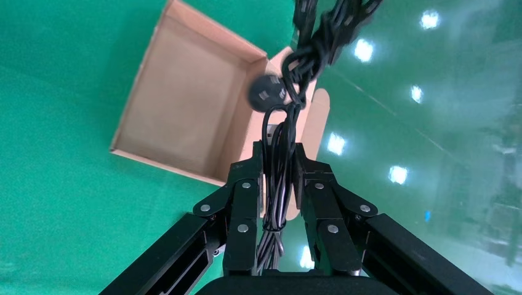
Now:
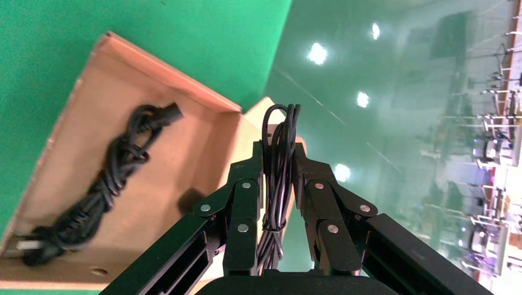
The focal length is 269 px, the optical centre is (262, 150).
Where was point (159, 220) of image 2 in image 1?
[210, 141]
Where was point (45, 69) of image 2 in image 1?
[134, 29]
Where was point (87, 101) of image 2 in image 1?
[159, 50]
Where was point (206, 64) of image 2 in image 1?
[240, 26]
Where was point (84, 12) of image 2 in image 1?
out of view
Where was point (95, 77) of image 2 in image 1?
[163, 34]
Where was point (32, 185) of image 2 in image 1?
[129, 104]
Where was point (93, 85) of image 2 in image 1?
[163, 39]
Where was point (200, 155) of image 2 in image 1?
[239, 95]
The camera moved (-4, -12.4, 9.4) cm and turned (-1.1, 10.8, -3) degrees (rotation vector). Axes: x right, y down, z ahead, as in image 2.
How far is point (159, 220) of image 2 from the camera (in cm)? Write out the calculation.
Same point in image 1: (210, 141)
Lens distortion: small
Without the rotation = (210, 141) rotated by (1.1, -10.8, 3) degrees = (155, 131)
Shift in y = 131 − 220 = -89 px
Pixels from centre = 131 − 150 = -19 px
Depth = (focal length × move down − pixels from centre × move ahead) ÷ shift = (269 × (-12.4) − (-19) × 9.4) ÷ (-89) = (-3335.6 − (-178.6)) ÷ (-89) = -3157 ÷ (-89) = 35.5 cm
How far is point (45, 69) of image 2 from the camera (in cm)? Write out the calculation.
Same point in image 1: (134, 29)
Lens distortion: small
Without the rotation = (134, 29) rotated by (1.1, -10.8, 3) degrees = (71, -1)
Shift in y = -1 − 69 = -70 px
Pixels from centre = -1 − 150 = -151 px
Depth = (focal length × move down − pixels from centre × move ahead) ÷ shift = (269 × (-12.4) − (-151) × 9.4) ÷ (-70) = (-3335.6 − (-1419.4)) ÷ (-70) = -1916.2 ÷ (-70) = 27.4 cm
